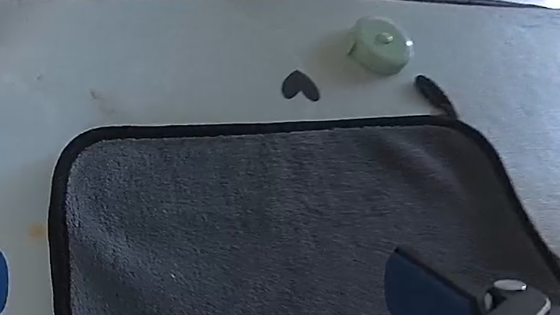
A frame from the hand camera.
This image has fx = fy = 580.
At which pixel can you see the table, and how far away, in mm? 165,46, 391 mm
